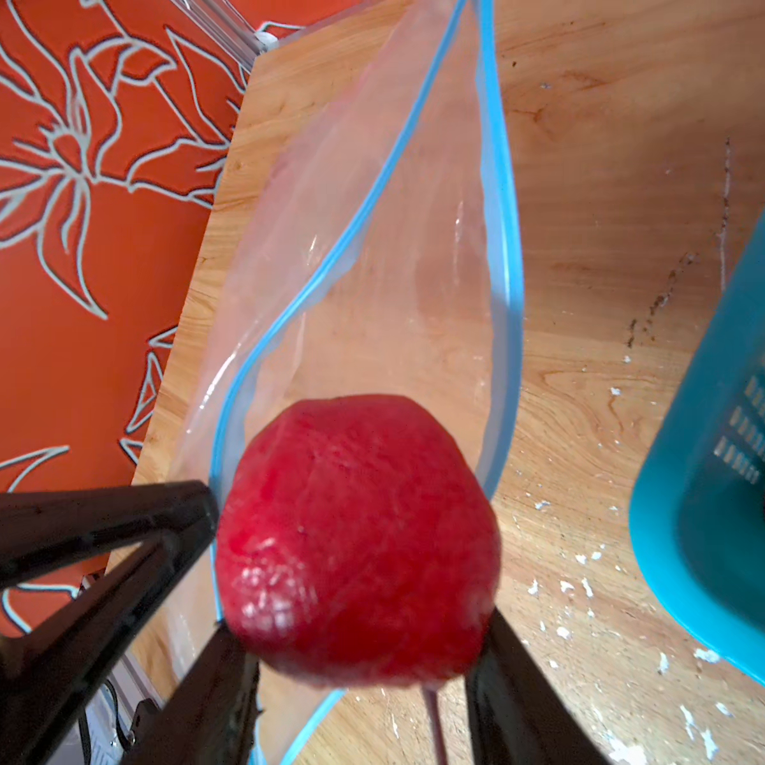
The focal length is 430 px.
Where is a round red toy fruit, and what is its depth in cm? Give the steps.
Pixel: (356, 537)
Edges: (216, 541), (501, 540)
Apparent size = √((501 − 216)² + (541 − 540)²) = 285 px
Actual size ≈ 5.4 cm
Depth = focal length × actual size / apparent size = 430 × 5.4 / 285 = 8.1 cm
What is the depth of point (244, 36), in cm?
60.1
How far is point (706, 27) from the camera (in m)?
0.258
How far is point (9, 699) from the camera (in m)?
0.106
